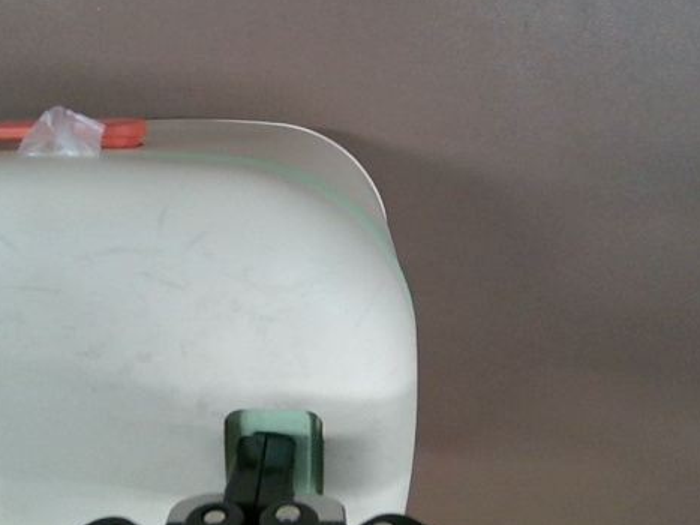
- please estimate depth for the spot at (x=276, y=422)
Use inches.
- 5.8 inches
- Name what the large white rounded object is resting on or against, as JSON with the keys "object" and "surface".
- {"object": "large white rounded object", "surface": "plain brown surface"}
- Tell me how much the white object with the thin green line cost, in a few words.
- Can't tell its price from the photo
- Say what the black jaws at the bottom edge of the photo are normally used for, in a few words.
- gripping and holding objects
